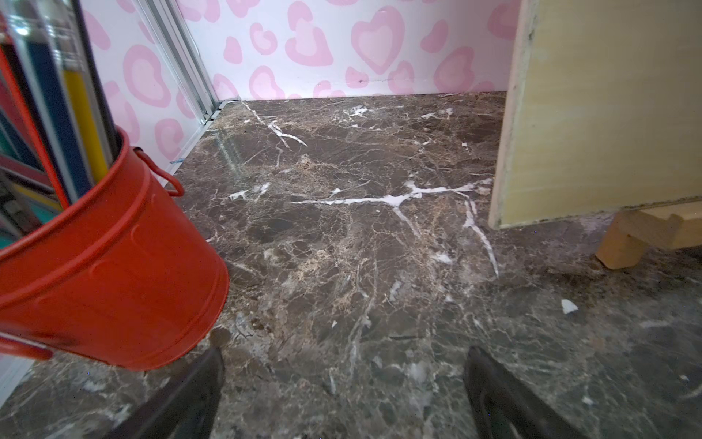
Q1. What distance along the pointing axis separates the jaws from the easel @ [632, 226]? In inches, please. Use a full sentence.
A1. Projected onto the approach axis, the distance from the fingertips to the easel @ [632, 226] comes to 2.8 inches.

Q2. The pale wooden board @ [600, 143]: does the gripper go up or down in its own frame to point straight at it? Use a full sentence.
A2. To aim directly at the pale wooden board @ [600, 143], the end effector must shift, in its own frame, up.

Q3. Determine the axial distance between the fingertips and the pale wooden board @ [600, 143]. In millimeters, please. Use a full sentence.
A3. The fingertips would draw even with the pale wooden board @ [600, 143] after a forward move of 68 millimeters.

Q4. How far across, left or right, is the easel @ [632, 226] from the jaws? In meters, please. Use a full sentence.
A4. The left/right gap between the gripper fingers and the easel @ [632, 226] measures 0.179 meters to the right.

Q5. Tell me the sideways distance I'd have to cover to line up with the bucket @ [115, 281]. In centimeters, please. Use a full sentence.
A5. The off-center distance of the bucket @ [115, 281] from the gripper centerline is 10.6 centimeters to the left.

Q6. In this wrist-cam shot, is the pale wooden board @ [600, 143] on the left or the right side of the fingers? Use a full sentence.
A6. For alignment with the pale wooden board @ [600, 143], the direction of travel is right.

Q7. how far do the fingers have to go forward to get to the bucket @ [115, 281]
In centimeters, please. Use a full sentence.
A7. In the pointing direction, the distance still to close between the jaws and the bucket @ [115, 281] is 2.8 centimeters.

